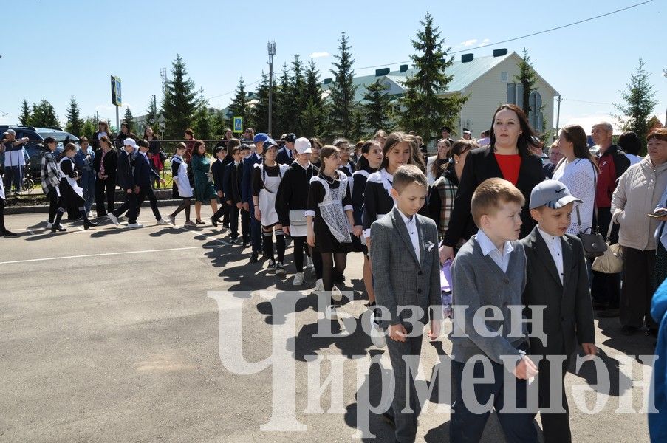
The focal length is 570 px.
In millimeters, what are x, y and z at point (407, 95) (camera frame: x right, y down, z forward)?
(5852, -9978, 44938)

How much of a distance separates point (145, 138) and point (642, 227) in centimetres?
1832

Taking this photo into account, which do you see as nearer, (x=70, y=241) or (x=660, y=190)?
(x=660, y=190)

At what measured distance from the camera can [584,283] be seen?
325cm

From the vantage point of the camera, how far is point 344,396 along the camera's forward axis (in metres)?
4.34

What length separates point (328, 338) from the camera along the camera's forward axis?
18.6 ft

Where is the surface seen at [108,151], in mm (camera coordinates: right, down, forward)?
(-5834, -1808, 14688)

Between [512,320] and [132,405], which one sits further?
[132,405]

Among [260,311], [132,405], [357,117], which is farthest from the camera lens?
[357,117]

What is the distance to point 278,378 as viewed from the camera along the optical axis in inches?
185

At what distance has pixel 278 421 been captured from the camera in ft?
13.0

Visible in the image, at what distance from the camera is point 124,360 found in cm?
511

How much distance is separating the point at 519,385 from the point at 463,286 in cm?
60

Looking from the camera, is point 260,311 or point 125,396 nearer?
point 125,396

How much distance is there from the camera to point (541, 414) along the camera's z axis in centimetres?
324

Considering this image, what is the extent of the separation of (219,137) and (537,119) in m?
48.0

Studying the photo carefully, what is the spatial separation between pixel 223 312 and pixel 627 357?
420cm

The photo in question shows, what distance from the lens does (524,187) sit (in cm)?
428

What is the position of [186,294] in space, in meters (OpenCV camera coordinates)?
(-1.92, 0.96, 7.41)

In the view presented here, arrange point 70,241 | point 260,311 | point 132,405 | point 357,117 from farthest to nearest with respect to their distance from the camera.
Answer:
point 357,117 → point 70,241 → point 260,311 → point 132,405

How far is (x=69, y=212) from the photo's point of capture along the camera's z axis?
13.4 m

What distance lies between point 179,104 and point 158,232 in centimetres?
4722

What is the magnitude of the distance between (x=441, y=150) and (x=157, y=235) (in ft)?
21.5
